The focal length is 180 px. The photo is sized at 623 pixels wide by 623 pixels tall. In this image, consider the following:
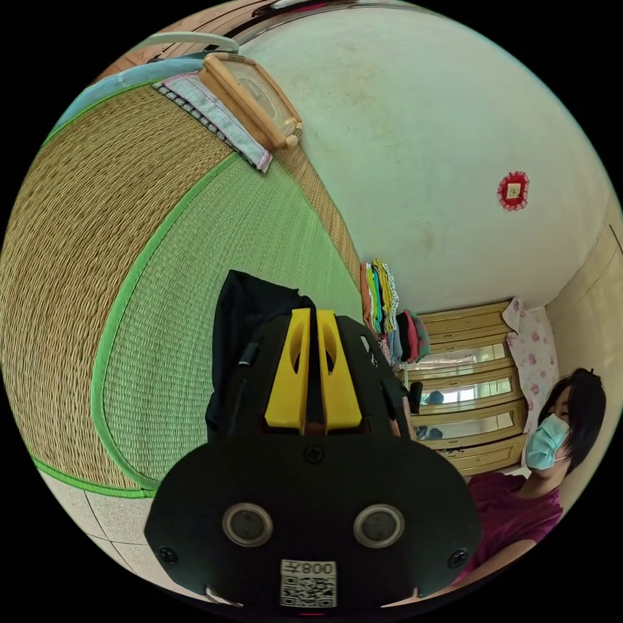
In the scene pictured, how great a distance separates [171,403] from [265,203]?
0.457 meters

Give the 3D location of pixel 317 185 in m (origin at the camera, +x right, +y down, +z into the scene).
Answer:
(0.014, -0.612, 0.725)

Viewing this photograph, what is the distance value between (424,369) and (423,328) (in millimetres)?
616

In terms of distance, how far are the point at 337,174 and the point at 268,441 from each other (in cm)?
104.4

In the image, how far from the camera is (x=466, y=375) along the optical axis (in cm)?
157.3

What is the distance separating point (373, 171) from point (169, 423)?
3.683 feet

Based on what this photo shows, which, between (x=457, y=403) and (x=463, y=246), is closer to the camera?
(x=463, y=246)

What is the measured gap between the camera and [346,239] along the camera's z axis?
3.388ft

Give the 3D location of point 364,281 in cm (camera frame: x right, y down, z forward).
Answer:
(35.4, -24.9, 124.4)

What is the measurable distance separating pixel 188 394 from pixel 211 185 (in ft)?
1.150

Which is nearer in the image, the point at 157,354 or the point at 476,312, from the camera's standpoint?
the point at 157,354

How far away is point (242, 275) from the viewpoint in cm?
31.0

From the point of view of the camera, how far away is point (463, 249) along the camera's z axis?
3.496 feet

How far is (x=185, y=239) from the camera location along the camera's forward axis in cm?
21.7

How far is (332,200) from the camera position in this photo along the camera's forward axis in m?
0.897

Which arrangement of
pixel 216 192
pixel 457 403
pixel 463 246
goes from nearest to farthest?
pixel 216 192, pixel 463 246, pixel 457 403

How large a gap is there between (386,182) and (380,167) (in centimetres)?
9.2

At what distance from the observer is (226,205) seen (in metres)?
0.291

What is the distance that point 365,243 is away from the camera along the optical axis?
1192 millimetres

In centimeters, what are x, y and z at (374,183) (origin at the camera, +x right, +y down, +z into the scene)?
(31.4, -69.6, 77.6)

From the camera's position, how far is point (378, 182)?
2.511ft

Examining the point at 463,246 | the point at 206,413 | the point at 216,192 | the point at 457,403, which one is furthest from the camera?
the point at 457,403

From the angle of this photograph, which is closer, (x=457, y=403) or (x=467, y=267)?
(x=467, y=267)
